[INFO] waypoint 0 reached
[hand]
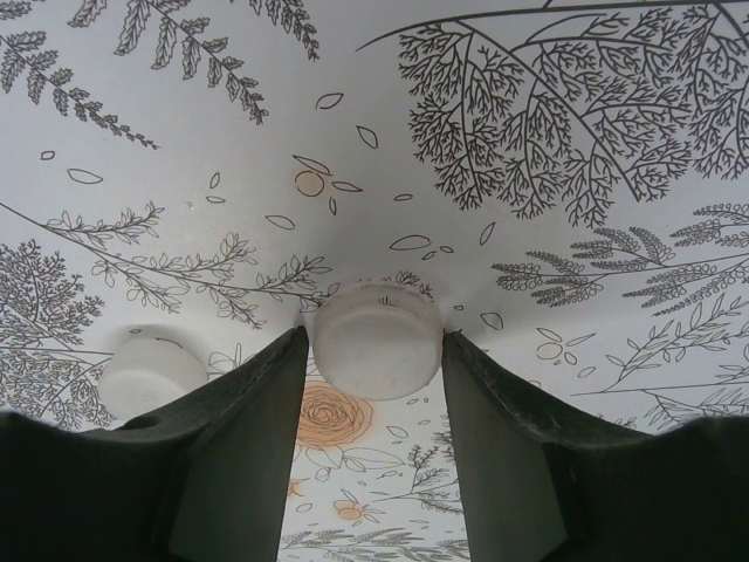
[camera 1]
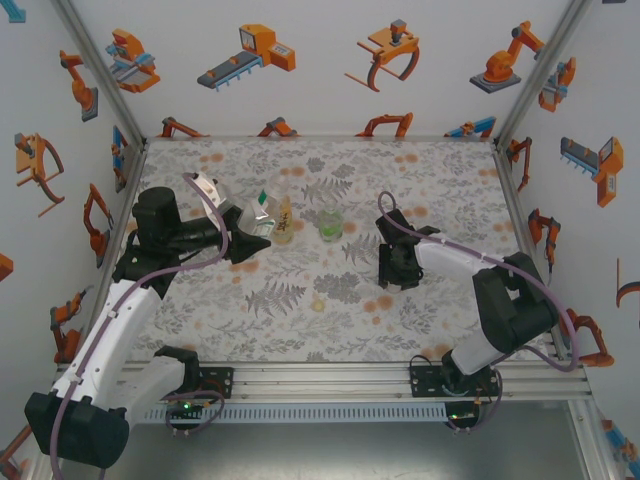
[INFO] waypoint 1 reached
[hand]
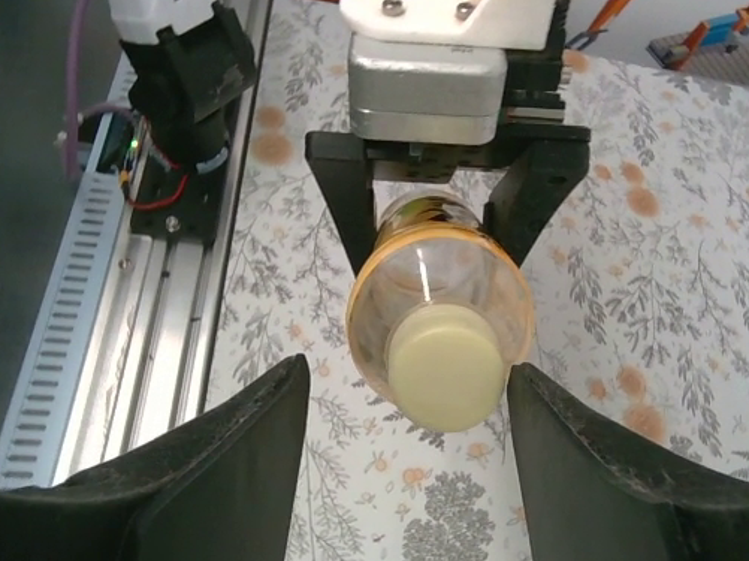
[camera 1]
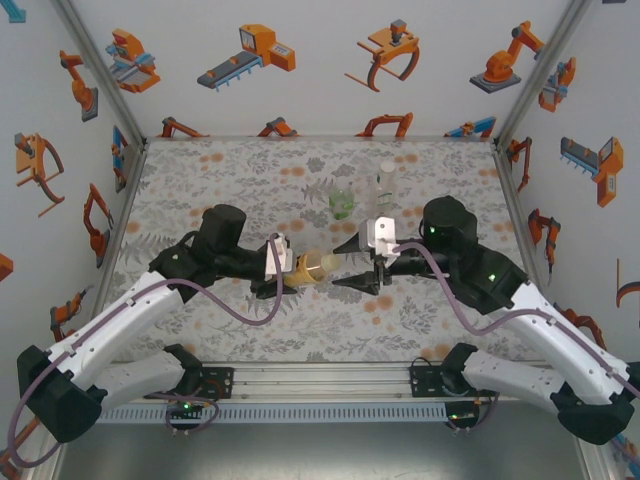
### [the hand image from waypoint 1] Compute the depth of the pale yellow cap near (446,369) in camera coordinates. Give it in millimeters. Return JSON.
{"answer_mm": 146}

